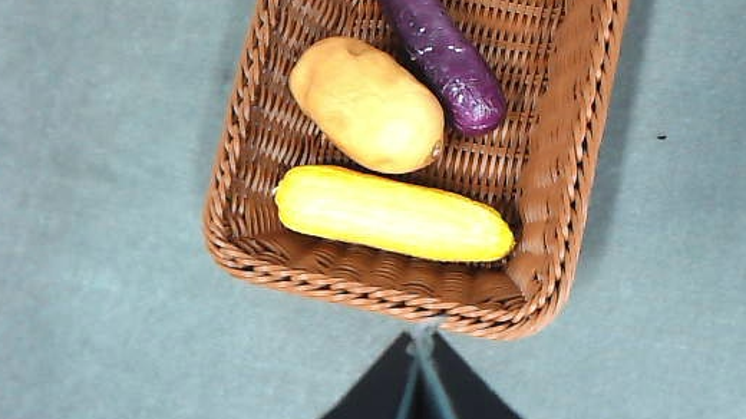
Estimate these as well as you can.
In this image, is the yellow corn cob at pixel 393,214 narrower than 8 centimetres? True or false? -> True
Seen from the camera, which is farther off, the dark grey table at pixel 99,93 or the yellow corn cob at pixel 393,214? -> The dark grey table is deeper.
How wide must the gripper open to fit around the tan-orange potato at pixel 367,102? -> Roughly 5.3 centimetres.
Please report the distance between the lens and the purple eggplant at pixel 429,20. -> The purple eggplant at pixel 429,20 sits about 34.8 centimetres away.
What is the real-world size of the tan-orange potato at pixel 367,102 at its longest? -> Somewhere around 9.0 centimetres.
